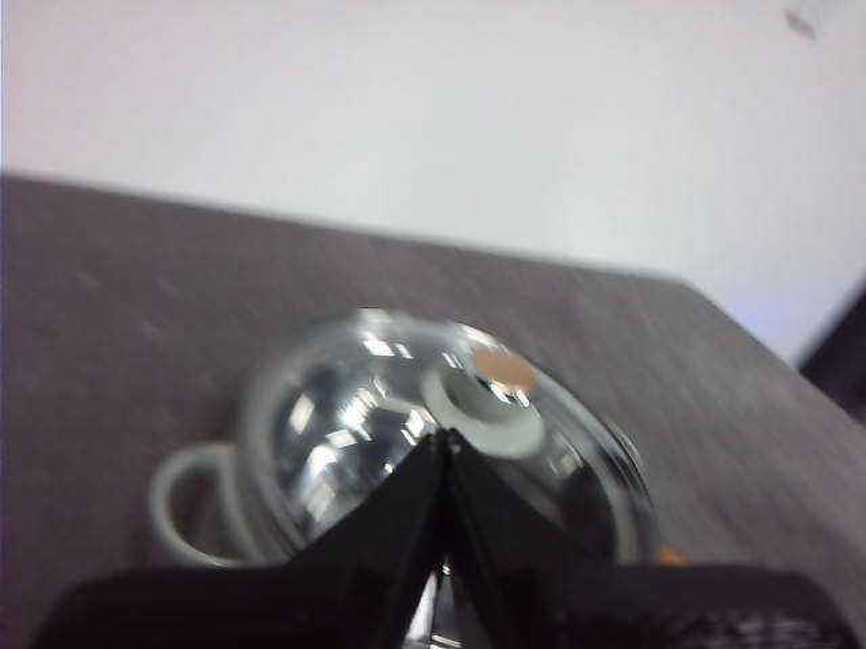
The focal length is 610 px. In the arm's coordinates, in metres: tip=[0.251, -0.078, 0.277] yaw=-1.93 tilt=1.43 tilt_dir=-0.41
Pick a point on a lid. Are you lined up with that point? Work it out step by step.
Lid: at (407, 433)
Spot straight below the gripper: below the image
Gap right in the image ≈ 0.036 m
Gap up in the image ≈ 0.204 m
Image right, in the arm's axes = (cos(yaw), sin(yaw)) = (cos(-1.93), sin(-1.93)) = (-0.352, -0.936)
Image up, in the arm's axes = (-sin(yaw), cos(yaw)) = (0.936, -0.352)
Move = gap right × image right + gap up × image up = 0.036 × (-0.352, -0.936) + 0.204 × (0.936, -0.352) = (0.178, -0.106) m
Target = tip + move = (0.251, -0.078) + (0.178, -0.106) = (0.429, -0.184) m
Length of the move = √(0.178² + (-0.106)²) = 0.207 m
Lined up (within 0.02 m)? 0.207 ≥ 0.02, so no
